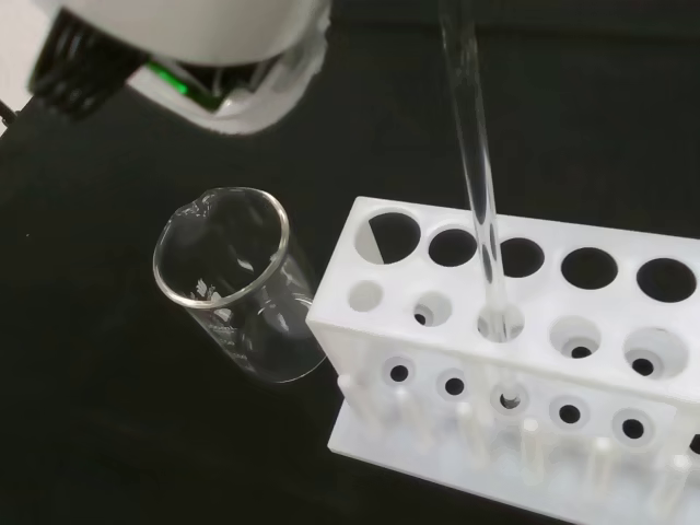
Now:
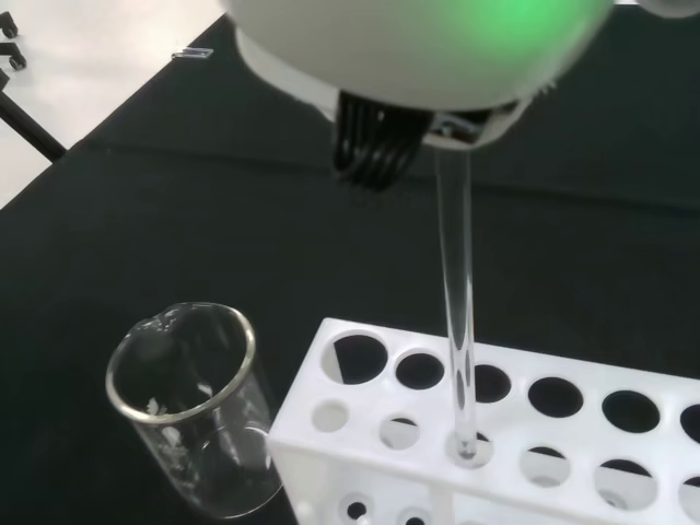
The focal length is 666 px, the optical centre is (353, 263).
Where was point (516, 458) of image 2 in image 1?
[548, 331]
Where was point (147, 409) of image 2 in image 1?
[196, 290]
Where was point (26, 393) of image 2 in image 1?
[86, 273]
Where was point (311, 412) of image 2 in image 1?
[346, 293]
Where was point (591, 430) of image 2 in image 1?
[624, 301]
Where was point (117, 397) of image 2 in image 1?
[166, 286]
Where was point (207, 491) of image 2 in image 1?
[260, 360]
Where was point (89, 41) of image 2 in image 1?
out of view
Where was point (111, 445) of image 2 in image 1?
[169, 319]
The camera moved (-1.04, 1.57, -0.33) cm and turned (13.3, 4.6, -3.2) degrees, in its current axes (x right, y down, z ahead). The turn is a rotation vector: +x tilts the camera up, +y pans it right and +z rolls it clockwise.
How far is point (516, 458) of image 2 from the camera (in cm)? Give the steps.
In image 1: (548, 331)
Lens distortion: small
Corrected for the turn = (548, 331) rotated by (-13.3, -4.6, 3.2) degrees = (491, 501)
Disparity in y = 501 - 458 = 43 px
Pixels from centre = 501 - 263 = 238 px
Depth = (focal length * move down - pixels from centre * move ahead) / disparity = (666 * 1.57 - 238 * (-0.33)) / 43 = (1045.62 - (-78.54)) / 43 = 1124.16 / 43 = 26.1 cm
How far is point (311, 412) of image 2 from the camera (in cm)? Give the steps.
In image 1: (346, 293)
Lens distortion: small
Corrected for the turn = (346, 293) rotated by (-13.3, -4.6, 3.2) degrees = (285, 451)
Disparity in y = 451 - 412 = 39 px
Pixels from centre = 451 - 263 = 188 px
Depth = (focal length * move down - pixels from centre * move ahead) / disparity = (666 * 1.57 - 188 * (-0.33)) / 39 = (1045.62 - (-62.04)) / 39 = 1107.66 / 39 = 28.4 cm
